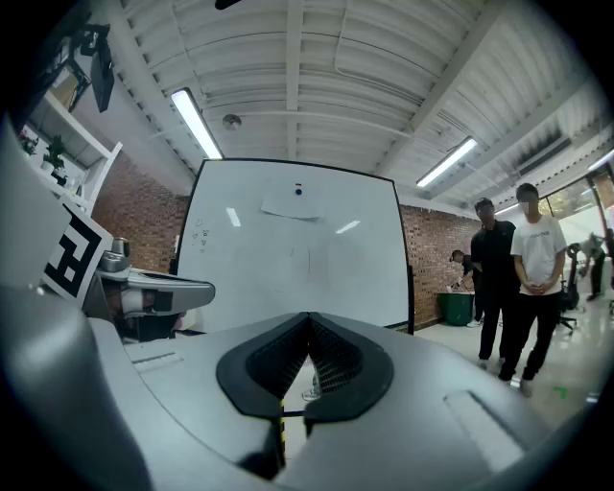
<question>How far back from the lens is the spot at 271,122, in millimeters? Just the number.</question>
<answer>1460</answer>
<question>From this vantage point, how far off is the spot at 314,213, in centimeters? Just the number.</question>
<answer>68.3</answer>
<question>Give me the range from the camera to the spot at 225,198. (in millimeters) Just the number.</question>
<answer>623</answer>
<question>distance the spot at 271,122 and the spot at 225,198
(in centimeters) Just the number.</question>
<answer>154.1</answer>
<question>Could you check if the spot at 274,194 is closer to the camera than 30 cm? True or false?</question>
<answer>False</answer>
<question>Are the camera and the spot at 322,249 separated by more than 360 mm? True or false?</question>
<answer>True</answer>
